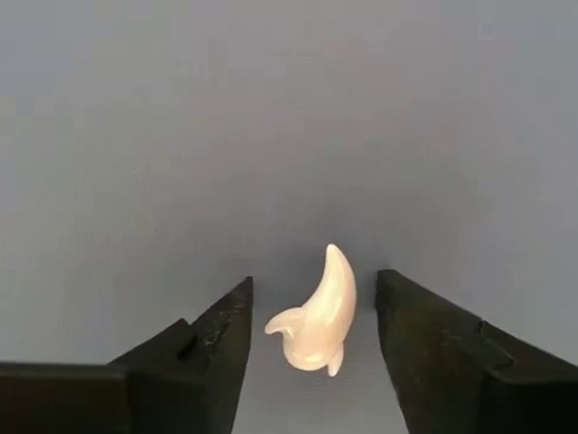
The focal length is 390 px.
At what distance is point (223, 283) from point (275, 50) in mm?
65

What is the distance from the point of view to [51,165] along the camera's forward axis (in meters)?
0.104

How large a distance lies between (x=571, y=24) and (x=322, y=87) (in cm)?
6.7

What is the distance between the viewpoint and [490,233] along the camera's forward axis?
110 mm

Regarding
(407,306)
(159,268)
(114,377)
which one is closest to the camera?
(114,377)

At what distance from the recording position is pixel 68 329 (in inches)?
4.26

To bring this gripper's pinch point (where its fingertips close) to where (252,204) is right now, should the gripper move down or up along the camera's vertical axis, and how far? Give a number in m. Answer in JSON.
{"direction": "up", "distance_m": 0.024}

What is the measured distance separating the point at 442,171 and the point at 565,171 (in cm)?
3.3

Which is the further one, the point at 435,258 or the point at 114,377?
the point at 435,258

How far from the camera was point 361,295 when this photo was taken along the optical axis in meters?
0.110

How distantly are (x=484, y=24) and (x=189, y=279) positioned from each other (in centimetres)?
10.5

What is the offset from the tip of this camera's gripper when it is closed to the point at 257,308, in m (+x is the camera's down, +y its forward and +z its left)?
(0.005, 0.000, 0.014)

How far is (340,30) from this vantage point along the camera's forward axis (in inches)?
4.08

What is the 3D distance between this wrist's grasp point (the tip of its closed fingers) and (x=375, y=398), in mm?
38

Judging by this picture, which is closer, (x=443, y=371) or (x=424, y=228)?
(x=443, y=371)

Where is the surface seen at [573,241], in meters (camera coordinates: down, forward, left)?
(0.007, 0.111, -0.079)

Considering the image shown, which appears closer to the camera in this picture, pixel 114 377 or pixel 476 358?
pixel 114 377

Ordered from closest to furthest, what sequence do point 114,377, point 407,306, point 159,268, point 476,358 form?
point 114,377
point 476,358
point 407,306
point 159,268

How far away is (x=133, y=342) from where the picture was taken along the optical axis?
109mm

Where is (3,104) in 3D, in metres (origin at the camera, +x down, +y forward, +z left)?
(-0.031, 0.102, 0.078)

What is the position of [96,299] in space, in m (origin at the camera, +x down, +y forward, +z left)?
(0.024, 0.108, 0.055)

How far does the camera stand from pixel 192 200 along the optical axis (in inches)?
4.18

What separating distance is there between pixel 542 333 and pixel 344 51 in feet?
0.315

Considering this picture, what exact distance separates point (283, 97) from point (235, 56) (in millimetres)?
17

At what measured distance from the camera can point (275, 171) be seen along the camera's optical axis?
4.19 inches

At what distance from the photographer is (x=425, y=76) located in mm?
105

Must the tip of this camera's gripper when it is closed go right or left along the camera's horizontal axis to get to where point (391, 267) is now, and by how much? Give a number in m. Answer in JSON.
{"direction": "right", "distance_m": 0.024}
